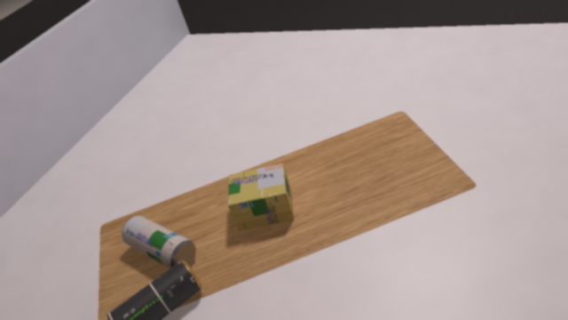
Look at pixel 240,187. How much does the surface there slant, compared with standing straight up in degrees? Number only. 90
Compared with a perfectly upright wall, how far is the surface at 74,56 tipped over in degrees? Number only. 0
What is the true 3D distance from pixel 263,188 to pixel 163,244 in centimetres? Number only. 18.0
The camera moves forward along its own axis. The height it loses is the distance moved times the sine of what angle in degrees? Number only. 39
